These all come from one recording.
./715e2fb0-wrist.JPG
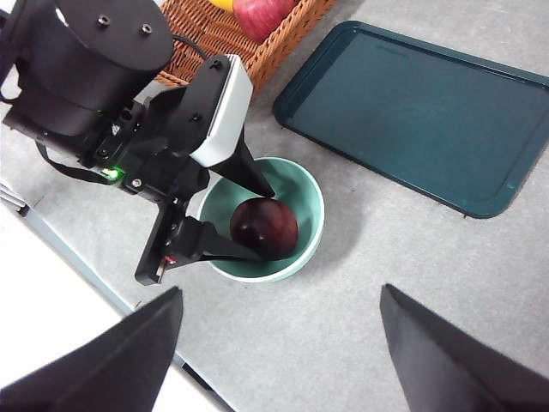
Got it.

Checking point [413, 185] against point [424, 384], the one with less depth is point [424, 384].
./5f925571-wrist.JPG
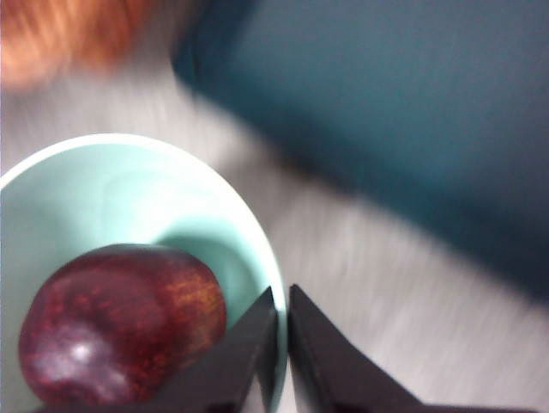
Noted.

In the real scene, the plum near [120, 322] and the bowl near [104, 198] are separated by 0.060m, point to point.
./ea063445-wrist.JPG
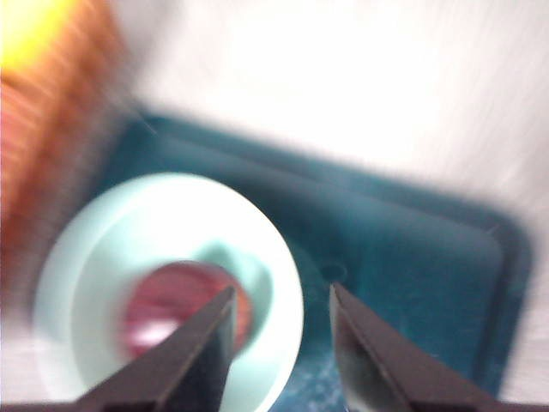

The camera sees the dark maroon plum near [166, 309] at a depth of 0.195m.
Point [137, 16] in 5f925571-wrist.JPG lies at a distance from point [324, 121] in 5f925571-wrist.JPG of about 0.131m.
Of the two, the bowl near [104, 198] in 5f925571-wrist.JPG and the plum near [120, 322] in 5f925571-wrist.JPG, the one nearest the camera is the plum.
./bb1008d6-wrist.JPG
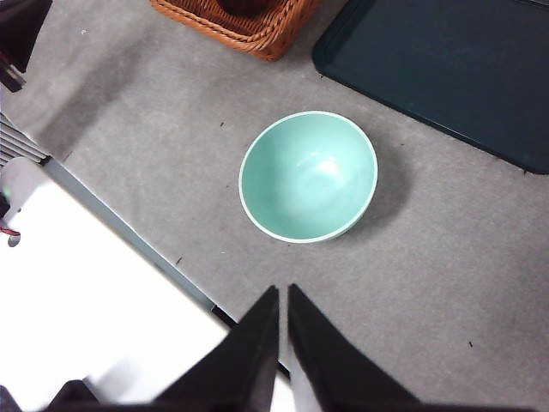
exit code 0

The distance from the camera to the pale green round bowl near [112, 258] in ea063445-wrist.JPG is 0.208m.
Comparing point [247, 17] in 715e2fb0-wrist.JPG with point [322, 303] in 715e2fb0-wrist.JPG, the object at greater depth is point [247, 17] in 715e2fb0-wrist.JPG.
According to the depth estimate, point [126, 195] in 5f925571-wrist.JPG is 0.160m from the camera.
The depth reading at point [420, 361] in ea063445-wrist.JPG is 0.077m.
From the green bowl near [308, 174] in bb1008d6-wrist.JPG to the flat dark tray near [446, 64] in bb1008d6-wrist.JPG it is 0.169m.
